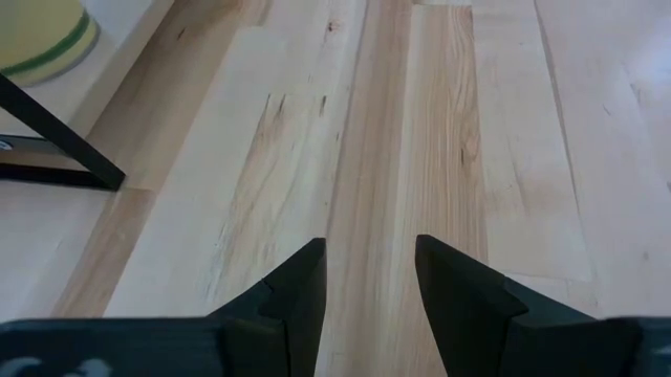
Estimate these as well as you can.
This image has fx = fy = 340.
would 0.04 m of forward travel leave the gripper short of the black bar at (63, 141)
Answer yes or no.
Answer:
yes
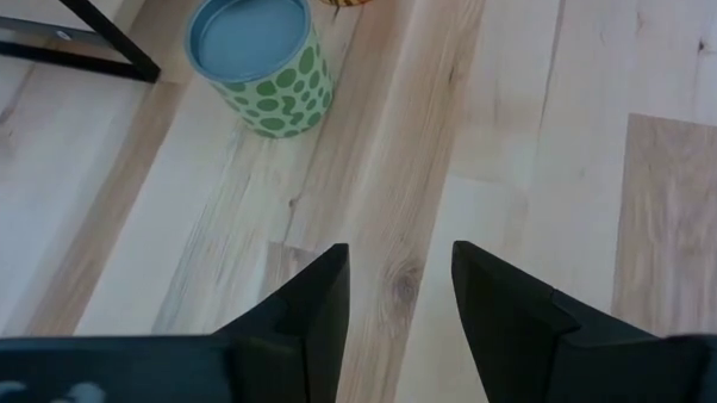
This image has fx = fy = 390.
would 0.2 m of forward travel leave the gripper short of the green-dotted can at (263, 56)
Answer yes or no.
Answer:
no
